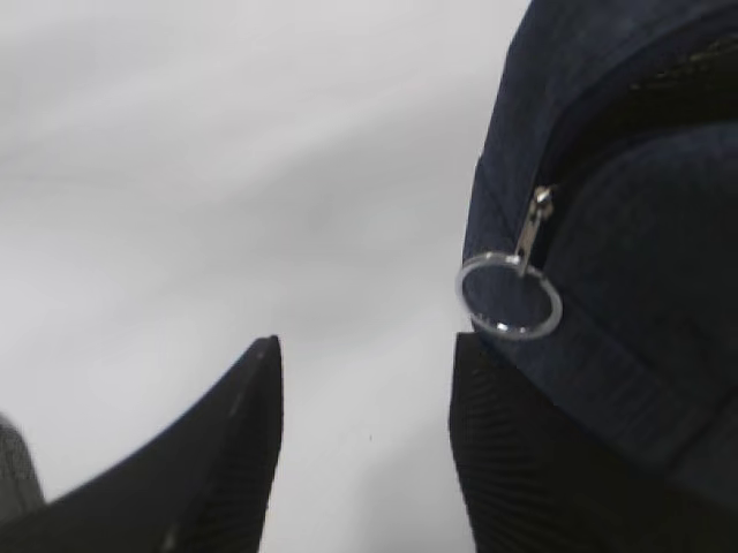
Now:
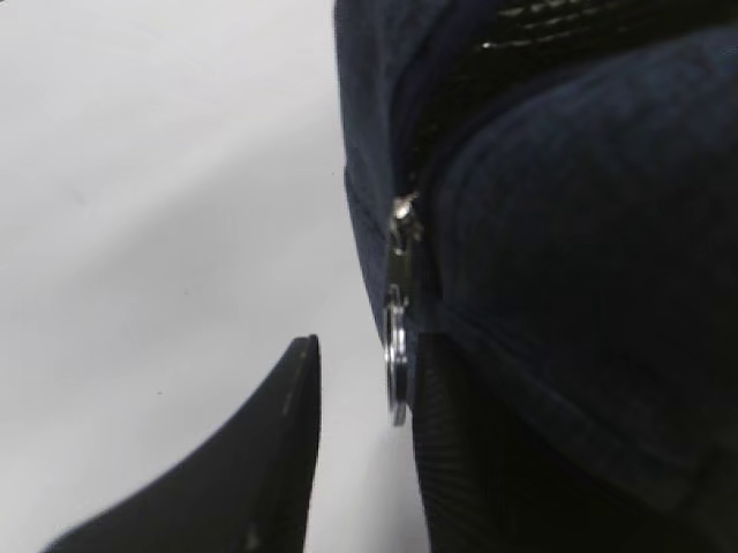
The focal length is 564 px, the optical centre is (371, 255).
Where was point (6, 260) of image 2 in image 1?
[176, 188]
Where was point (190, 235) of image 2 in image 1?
[322, 195]
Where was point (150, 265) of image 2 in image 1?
[288, 213]
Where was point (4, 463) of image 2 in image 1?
[173, 336]
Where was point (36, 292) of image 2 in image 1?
[199, 216]
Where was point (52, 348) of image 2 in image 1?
[211, 261]
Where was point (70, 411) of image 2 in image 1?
[224, 309]
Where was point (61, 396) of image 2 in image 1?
[217, 297]
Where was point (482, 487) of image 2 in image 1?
on the gripper
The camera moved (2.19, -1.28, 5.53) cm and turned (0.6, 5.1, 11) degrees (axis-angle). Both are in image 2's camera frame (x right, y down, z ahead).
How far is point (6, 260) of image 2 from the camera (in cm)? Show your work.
Match in image 1: (176, 188)
Lens distortion: small
Without the rotation = (176, 188) rotated by (-0.6, -5.1, -11) degrees = (109, 236)
Shift in x = 109 - 6 = 103 px
Pixels from centre = 109 - 371 = -262 px
Depth = (focal length * move right - pixels from centre * move ahead) / shift = (564 * 2.19 - (-262) * 5.53) / 103 = (1235.16 - (-1448.86)) / 103 = 2684.02 / 103 = 26.1 cm
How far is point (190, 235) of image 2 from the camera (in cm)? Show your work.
Match in image 1: (322, 195)
Lens distortion: small
Without the rotation = (322, 195) rotated by (-0.6, -5.1, -11) degrees = (261, 216)
Shift in x = 261 - 190 = 71 px
Pixels from centre = 261 - 371 = -110 px
Depth = (focal length * move right - pixels from centre * move ahead) / shift = (564 * 2.19 - (-110) * 5.53) / 71 = (1235.16 - (-608.3)) / 71 = 1843.46 / 71 = 26.0 cm
